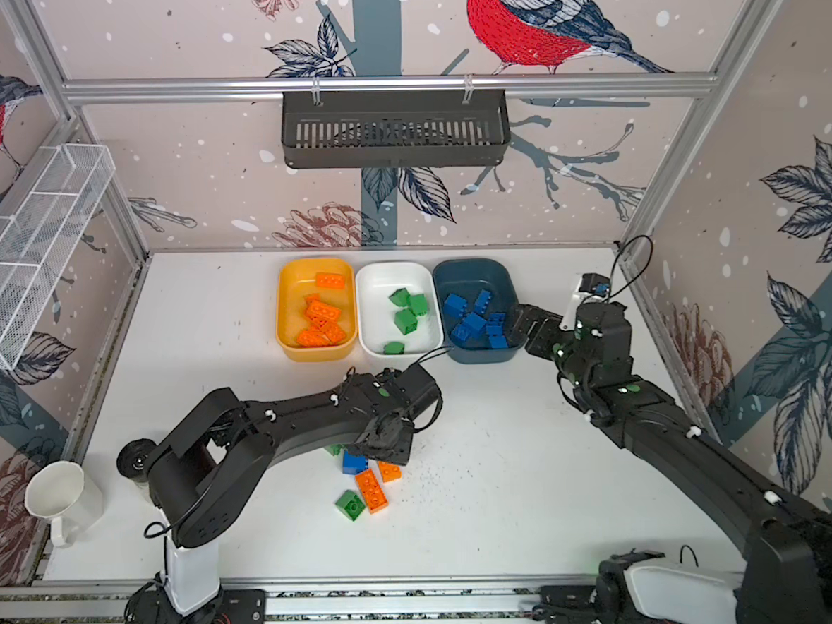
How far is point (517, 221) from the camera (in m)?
1.231
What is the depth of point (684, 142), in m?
1.025
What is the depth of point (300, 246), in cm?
127.1
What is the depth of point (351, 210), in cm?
120.0
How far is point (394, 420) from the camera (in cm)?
65.6
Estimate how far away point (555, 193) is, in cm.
116.5
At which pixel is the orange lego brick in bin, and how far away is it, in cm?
(324, 279), 115.9 cm
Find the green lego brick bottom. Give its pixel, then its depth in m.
(348, 499), 0.839 m
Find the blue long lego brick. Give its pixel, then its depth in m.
(483, 298), 1.099 m
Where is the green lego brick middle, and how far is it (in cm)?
(419, 303), 108.7 cm
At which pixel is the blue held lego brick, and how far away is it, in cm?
(473, 333), 105.4 cm
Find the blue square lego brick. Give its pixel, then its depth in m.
(455, 306), 1.088 m
